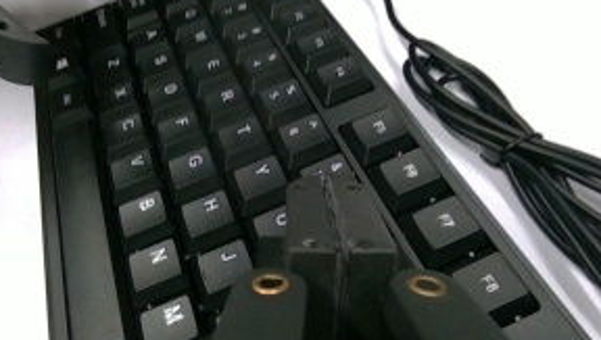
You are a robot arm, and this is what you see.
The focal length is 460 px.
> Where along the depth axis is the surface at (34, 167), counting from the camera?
18.0cm from the camera.
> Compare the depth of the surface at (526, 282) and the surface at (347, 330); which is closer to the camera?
Pretty sure it's the surface at (347, 330).
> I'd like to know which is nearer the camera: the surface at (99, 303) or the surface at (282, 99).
The surface at (99, 303) is nearer the lens.
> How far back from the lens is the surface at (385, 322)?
Maybe 7.5cm.
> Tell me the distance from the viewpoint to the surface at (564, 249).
Looks like 13.8cm.
